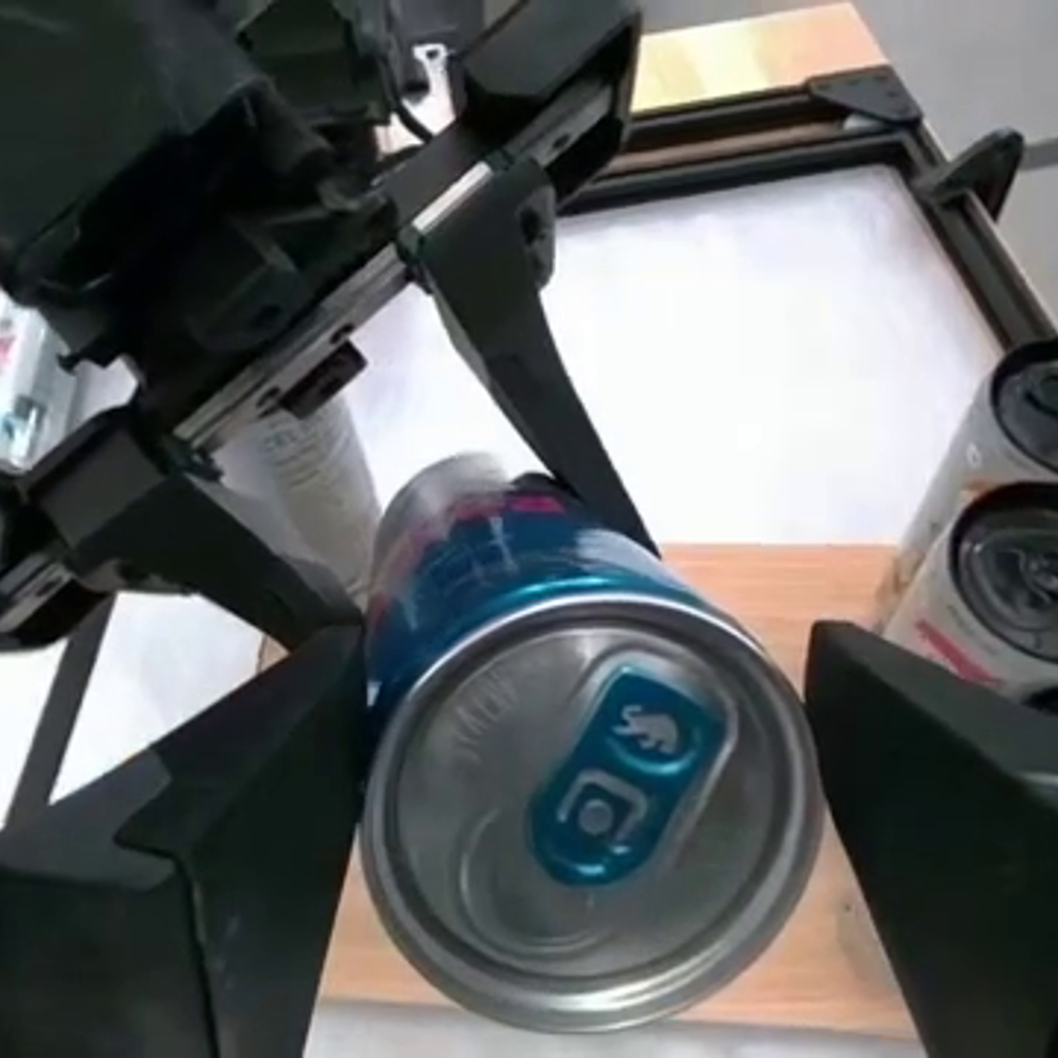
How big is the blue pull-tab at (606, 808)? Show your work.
True span: about 2.3 cm
Edge pixels: (562, 879), (679, 692)
Span in the image = sqrt((679 - 562)^2 + (879 - 692)^2) = 221 px
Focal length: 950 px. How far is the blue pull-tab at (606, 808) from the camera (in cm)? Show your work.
Distance = focal length * true span / span in the image = 950 * 2.3 / 221 = 9.9 cm
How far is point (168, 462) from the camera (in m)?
0.177
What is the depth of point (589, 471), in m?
0.190
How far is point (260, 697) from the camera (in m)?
0.086
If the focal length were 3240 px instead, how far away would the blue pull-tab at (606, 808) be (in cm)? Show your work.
Distance = focal length * true span / span in the image = 3240 * 2.3 / 221 = 33.7 cm
